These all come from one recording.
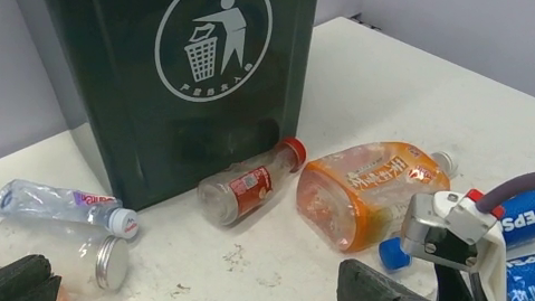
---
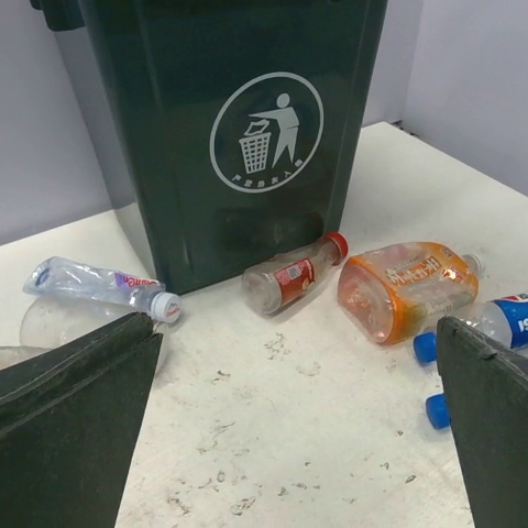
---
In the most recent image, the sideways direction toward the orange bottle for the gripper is right.
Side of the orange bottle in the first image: right.
